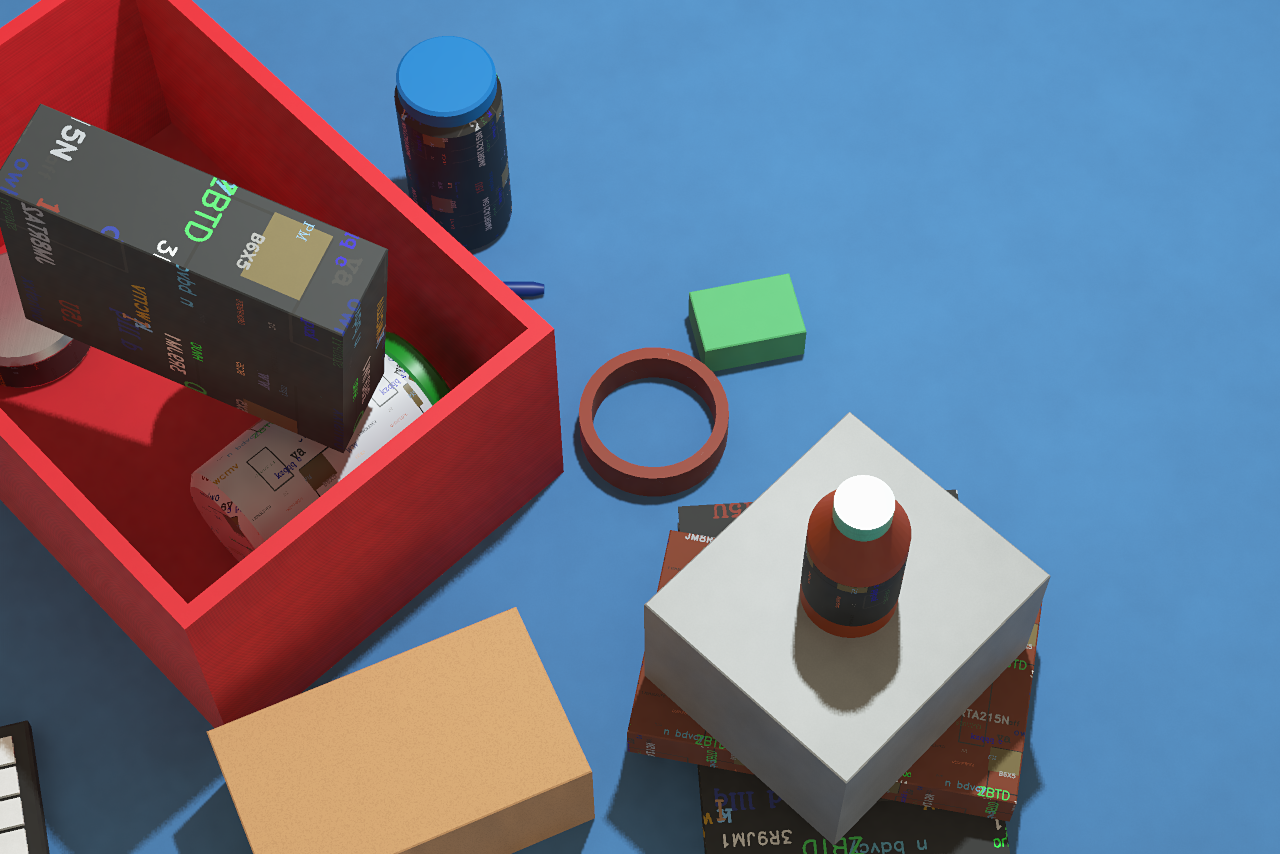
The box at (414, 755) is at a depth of 1.3m.
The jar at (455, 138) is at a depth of 1.4m.
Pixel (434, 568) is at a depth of 1.4m.
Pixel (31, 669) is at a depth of 1.4m.
